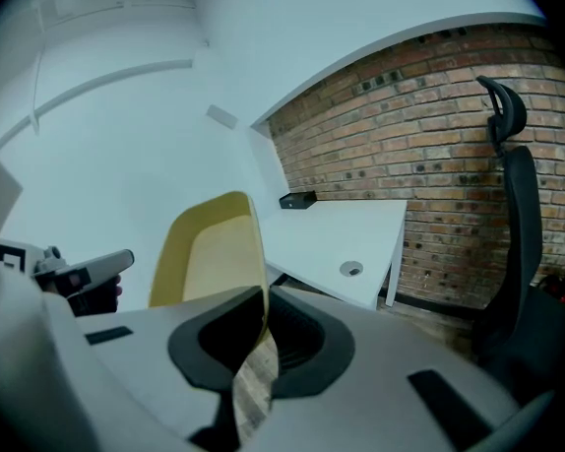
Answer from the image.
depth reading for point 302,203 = 952 millimeters
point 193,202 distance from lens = 873 millimeters
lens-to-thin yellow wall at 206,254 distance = 173 millimeters
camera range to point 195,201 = 880 millimeters
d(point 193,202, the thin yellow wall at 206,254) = 875 millimeters
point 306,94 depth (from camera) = 665 millimeters
